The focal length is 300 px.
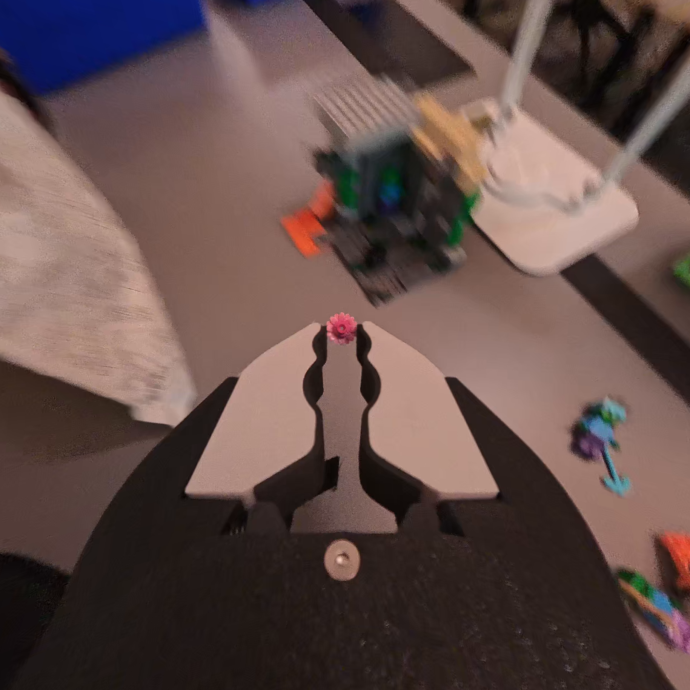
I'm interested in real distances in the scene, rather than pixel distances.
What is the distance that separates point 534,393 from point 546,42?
2.61 meters

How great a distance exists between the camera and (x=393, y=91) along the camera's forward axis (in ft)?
0.78

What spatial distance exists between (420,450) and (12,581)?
27.0 cm

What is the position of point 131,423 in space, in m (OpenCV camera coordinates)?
(-0.165, 0.060, 0.232)

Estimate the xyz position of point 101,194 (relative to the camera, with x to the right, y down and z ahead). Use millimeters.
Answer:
(-260, -161, 322)

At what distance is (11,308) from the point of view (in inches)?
4.84

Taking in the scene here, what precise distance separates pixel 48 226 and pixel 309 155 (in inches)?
11.27

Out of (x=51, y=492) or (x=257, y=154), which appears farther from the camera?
(x=257, y=154)

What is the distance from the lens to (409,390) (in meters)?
0.09

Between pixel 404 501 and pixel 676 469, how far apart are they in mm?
287

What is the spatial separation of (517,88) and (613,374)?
0.31 metres

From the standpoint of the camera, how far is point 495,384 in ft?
0.82

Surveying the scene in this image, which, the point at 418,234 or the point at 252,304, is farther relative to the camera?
the point at 418,234

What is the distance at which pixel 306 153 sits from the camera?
353 mm

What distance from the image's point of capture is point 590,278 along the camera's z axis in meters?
0.29

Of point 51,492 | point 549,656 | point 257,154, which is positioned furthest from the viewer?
point 257,154

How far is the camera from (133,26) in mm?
396

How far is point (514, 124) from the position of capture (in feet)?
1.22

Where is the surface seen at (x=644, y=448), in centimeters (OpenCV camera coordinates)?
(22.7, 7.9, 23.3)

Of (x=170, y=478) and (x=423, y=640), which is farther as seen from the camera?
(x=170, y=478)

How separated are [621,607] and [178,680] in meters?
0.07

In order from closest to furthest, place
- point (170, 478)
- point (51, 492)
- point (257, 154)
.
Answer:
point (170, 478) → point (51, 492) → point (257, 154)

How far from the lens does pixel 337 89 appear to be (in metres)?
0.40
